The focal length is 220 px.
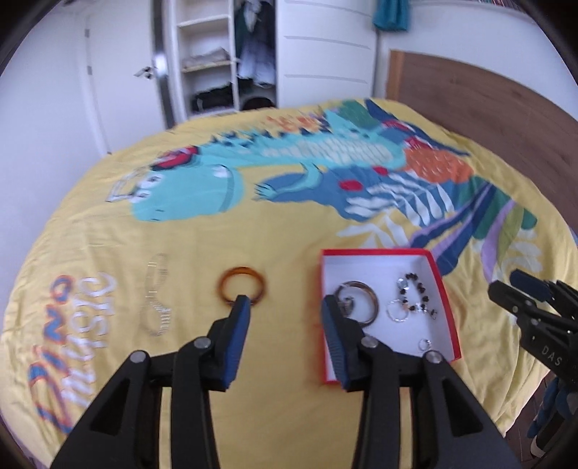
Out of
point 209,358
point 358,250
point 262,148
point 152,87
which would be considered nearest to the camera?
point 209,358

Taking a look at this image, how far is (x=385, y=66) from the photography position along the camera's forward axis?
1117 mm

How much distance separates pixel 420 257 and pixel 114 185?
0.94 m

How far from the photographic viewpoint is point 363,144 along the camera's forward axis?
735 mm

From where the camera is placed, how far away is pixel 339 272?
1.192 ft

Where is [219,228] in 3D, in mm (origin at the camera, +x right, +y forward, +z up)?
(-136, 438, 30)

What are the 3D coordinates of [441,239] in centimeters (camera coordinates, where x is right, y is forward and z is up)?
(34.2, 40.1, 0.9)

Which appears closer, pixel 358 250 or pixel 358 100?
pixel 358 250

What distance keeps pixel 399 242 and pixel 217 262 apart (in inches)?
13.78

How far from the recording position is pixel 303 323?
30.6 centimetres

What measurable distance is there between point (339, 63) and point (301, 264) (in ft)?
5.16

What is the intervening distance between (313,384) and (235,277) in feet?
0.69

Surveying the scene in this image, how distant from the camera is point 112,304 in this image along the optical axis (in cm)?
30.9

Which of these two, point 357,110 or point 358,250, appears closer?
point 358,250

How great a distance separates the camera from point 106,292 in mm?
323

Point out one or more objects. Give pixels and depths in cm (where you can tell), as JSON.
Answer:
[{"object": "beaded bracelet", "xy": [421, 294]}, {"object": "brown bangle", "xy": [369, 302]}, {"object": "silver chain", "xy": [154, 301]}, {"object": "amber bangle", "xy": [243, 289]}, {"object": "red box", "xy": [385, 274], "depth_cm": 35.8}]

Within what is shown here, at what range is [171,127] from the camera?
1.60 metres

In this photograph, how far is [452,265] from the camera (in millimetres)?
355
